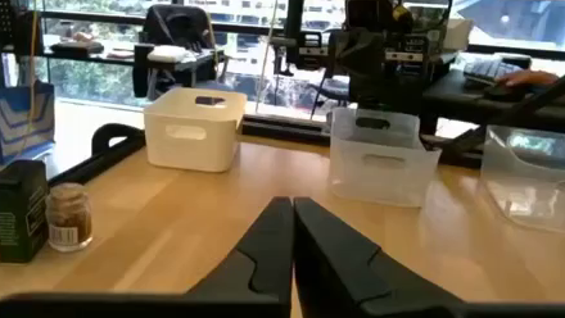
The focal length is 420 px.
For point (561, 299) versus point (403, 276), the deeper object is point (561, 299).
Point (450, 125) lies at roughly 951 mm from the camera.
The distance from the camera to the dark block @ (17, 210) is 342 mm.
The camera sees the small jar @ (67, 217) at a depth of 376 mm.
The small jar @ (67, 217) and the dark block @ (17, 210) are 45 mm apart.
